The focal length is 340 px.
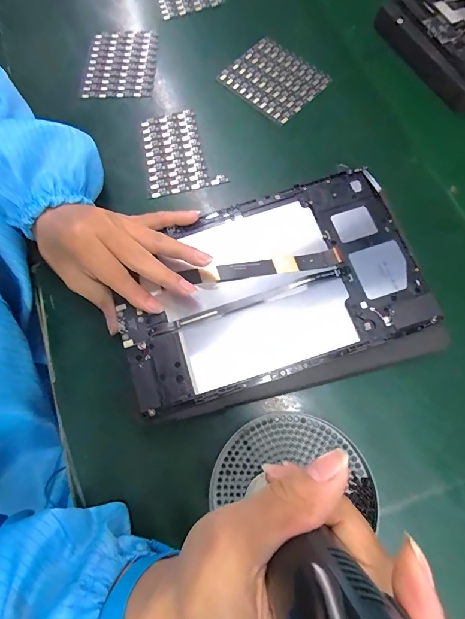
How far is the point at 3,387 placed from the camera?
252mm

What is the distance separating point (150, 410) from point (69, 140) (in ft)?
0.807

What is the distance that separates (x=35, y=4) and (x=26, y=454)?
0.791 metres

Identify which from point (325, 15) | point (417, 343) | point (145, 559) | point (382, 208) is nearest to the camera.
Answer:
point (145, 559)

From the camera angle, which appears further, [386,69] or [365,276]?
[386,69]

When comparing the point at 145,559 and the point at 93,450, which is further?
the point at 93,450

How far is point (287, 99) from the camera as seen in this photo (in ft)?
1.180

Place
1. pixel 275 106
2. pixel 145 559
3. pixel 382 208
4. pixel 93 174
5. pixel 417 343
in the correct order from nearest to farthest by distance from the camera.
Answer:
pixel 145 559 < pixel 417 343 < pixel 382 208 < pixel 93 174 < pixel 275 106

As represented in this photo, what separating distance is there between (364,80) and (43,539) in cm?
52.4

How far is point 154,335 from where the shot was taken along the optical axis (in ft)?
0.889

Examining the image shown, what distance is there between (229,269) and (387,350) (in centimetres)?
13.8

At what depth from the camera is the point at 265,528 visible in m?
0.131

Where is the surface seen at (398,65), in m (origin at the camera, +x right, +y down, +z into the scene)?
(0.181, -0.266, 0.373)

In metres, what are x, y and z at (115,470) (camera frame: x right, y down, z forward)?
(-0.093, 0.128, 0.272)

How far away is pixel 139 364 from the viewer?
266 millimetres

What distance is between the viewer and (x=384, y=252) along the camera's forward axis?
275 millimetres

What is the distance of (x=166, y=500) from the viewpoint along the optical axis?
10.36 inches

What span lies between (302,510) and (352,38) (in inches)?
19.36

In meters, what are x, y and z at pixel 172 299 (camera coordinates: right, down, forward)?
(-0.050, -0.009, 0.284)

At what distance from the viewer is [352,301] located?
265 millimetres

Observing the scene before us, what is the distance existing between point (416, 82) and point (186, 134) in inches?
9.95

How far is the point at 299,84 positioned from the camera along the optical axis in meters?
0.364

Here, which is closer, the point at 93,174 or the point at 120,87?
the point at 93,174
